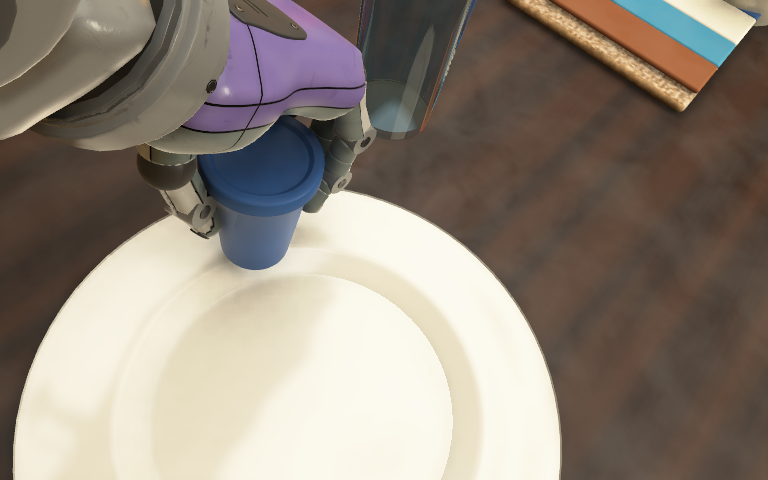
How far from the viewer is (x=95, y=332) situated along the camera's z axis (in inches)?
11.99

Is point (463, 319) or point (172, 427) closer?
point (172, 427)

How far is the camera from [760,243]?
1.444 ft

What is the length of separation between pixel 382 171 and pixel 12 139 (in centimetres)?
22.8

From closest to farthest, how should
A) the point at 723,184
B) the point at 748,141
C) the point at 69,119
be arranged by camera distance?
the point at 69,119 < the point at 723,184 < the point at 748,141

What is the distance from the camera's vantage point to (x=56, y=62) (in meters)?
0.121

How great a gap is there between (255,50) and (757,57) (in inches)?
21.70

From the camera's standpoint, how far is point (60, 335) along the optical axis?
0.983ft

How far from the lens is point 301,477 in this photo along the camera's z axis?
0.296 meters

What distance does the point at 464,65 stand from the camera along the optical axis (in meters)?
0.487

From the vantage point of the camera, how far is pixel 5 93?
122 mm

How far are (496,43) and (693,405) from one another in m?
0.310

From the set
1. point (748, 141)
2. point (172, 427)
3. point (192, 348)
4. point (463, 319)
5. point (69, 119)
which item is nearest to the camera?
point (69, 119)

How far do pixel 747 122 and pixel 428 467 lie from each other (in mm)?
404

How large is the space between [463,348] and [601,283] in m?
0.116

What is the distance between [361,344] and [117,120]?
21.6cm

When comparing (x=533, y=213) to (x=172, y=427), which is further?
(x=533, y=213)

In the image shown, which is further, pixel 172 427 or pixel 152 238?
pixel 152 238

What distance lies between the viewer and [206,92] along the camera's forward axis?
16.2cm

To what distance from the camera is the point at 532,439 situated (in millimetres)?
314

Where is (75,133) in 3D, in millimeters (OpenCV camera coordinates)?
(-75, -26, 150)

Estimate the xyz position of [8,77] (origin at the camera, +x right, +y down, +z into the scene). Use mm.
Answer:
(-68, -30, 113)

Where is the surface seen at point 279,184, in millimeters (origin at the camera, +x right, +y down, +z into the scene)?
(-46, -24, 273)
